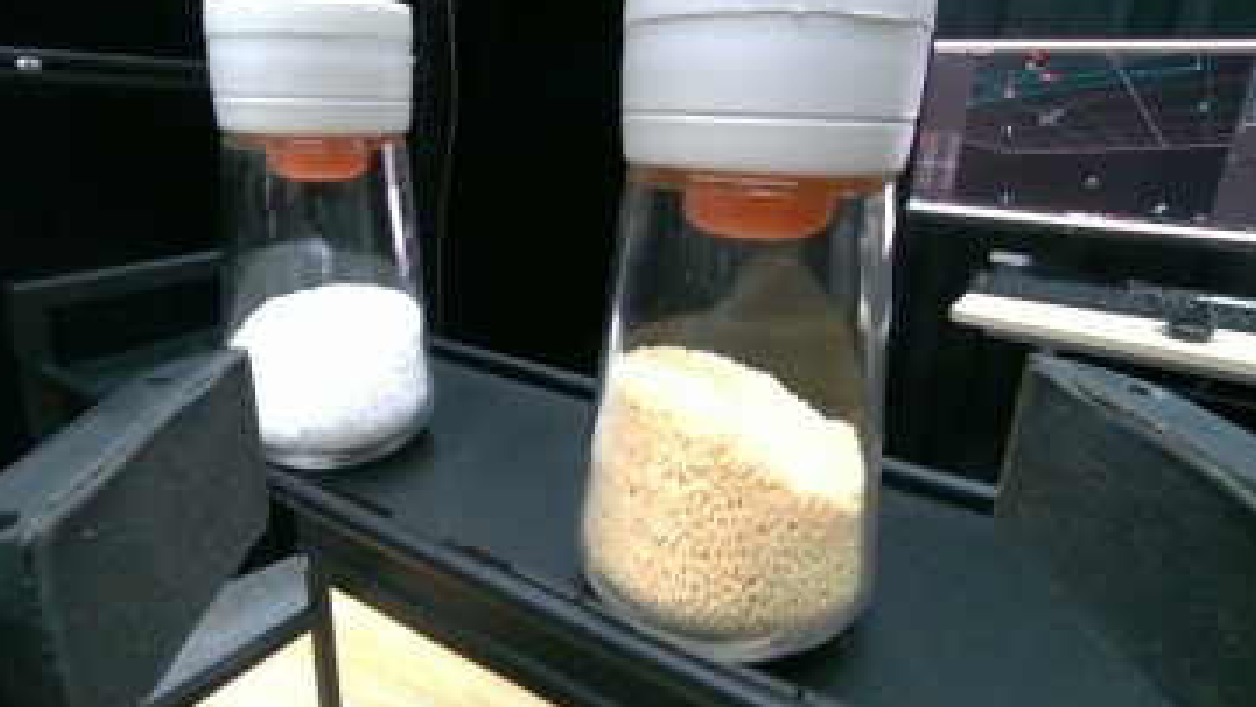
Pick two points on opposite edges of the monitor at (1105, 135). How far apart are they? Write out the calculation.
True size ≈ 35.8 cm
Opposite edges: (1105, 40), (1105, 232)
Apparent size = 232 − 40 = 192 px
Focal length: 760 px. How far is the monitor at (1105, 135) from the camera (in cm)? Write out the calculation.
Depth = focal length × true size ÷ apparent size = 760 × 35.8 ÷ 192 = 141.7 cm
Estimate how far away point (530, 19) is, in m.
1.415
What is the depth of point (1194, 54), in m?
1.333
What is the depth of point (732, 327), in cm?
13.6
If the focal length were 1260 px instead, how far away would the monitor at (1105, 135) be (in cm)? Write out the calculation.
Depth = focal length × true size ÷ apparent size = 1260 × 35.8 ÷ 192 = 234.9 cm
